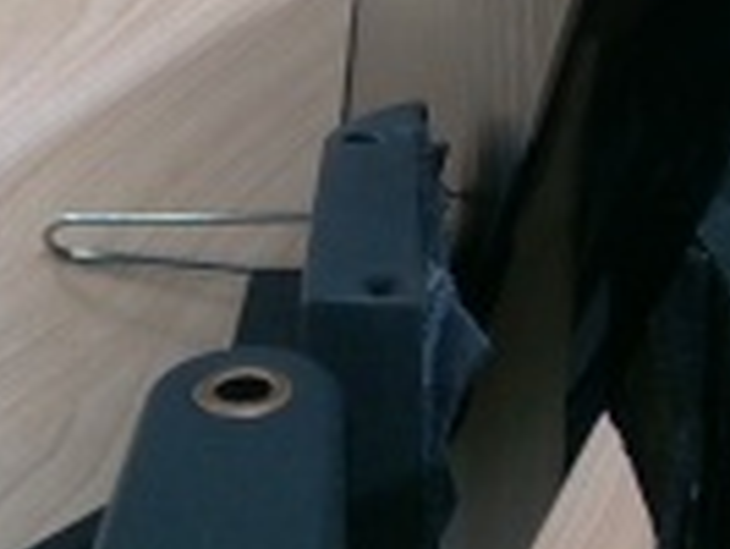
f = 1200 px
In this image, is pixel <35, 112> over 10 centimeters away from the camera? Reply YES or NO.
YES
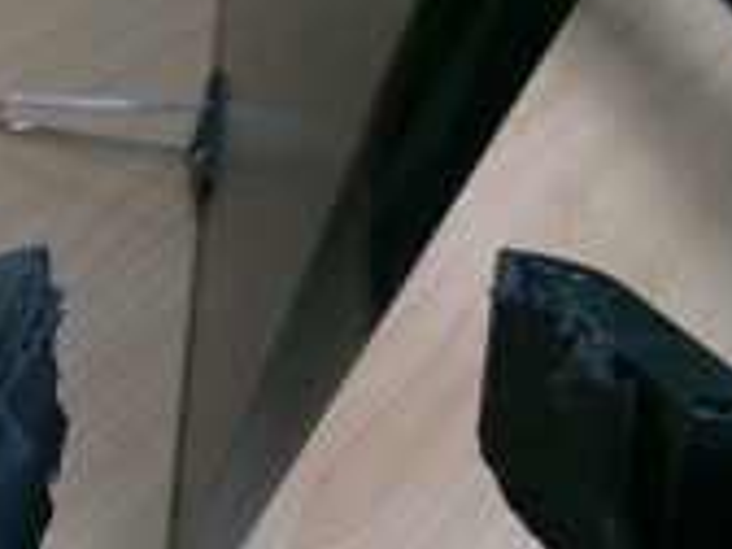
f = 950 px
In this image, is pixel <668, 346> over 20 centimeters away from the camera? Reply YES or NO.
NO
